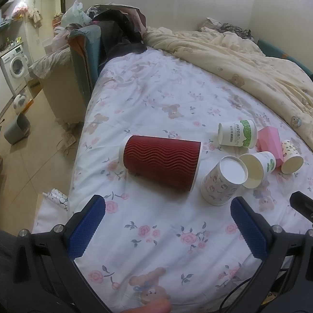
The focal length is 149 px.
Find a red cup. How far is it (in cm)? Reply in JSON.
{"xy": [161, 166], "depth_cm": 22.0}
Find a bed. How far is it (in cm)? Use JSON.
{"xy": [167, 101], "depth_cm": 41.1}
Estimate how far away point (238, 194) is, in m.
0.268
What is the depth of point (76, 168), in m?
0.245
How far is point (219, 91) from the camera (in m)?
0.492
